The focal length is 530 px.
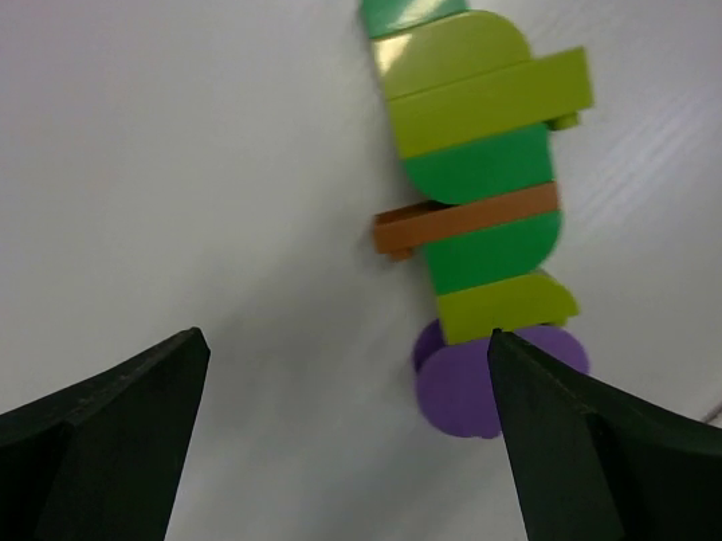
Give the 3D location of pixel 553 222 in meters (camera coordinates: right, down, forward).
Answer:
(0.064, -0.016, 0.173)

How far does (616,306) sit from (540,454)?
4.94 inches

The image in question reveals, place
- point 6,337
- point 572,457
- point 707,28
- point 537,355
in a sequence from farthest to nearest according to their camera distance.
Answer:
point 6,337
point 707,28
point 537,355
point 572,457

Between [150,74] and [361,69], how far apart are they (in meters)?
0.08

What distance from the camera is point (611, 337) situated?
214mm

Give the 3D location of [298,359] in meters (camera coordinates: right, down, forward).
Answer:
(-0.026, 0.038, 0.223)

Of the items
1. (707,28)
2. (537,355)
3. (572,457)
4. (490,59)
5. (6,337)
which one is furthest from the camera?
(6,337)

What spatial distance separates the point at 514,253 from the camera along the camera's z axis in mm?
177

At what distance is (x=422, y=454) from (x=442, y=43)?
167mm

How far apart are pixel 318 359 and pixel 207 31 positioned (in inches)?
5.28

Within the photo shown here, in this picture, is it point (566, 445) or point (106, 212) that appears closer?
point (566, 445)

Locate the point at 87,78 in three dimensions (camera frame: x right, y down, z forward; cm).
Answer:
(-10.3, -7.2, 19.9)

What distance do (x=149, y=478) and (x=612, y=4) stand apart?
0.21m

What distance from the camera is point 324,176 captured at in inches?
8.03

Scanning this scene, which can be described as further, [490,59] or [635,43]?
[635,43]

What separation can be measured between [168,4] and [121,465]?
0.537 feet

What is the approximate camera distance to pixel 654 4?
18.3 centimetres

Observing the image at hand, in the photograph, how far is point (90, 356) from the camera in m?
0.23

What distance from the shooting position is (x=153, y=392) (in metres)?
0.12

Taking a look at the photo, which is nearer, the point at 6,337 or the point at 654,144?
the point at 654,144

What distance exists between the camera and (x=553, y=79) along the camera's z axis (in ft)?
0.53

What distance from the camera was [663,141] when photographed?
0.19m

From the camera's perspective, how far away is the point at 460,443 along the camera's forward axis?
229mm
